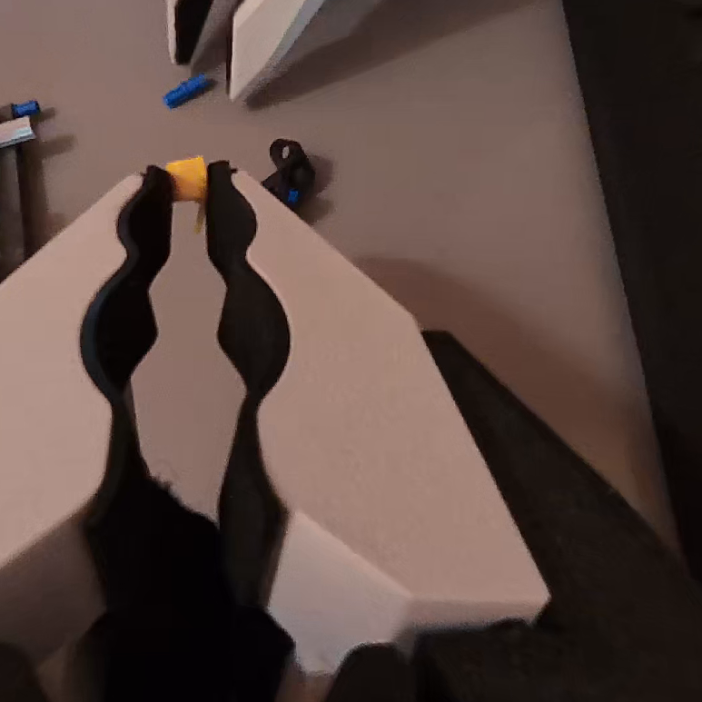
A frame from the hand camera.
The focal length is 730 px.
how far is pixel column 558, row 107 from pixel column 176, row 295 in real life
[centimeters]

approximately 12.5 cm

what depth is pixel column 655, row 277 at
[centimeters]

approximately 19.0 cm

I'm wondering how far pixel column 698, row 65 is from pixel column 655, row 277. [centimeters]

approximately 5.9 cm

How far away from the viewer does pixel column 558, row 107 sit in centimeters?

approximately 22.5 cm

Using depth, how far is pixel column 417, row 181 from pixel column 598, row 606 in centimeters?

approximately 16.1 cm

Tell me how far into the scene pixel column 417, row 181 sits, measured from the camera. [centimeters]

approximately 21.8 cm

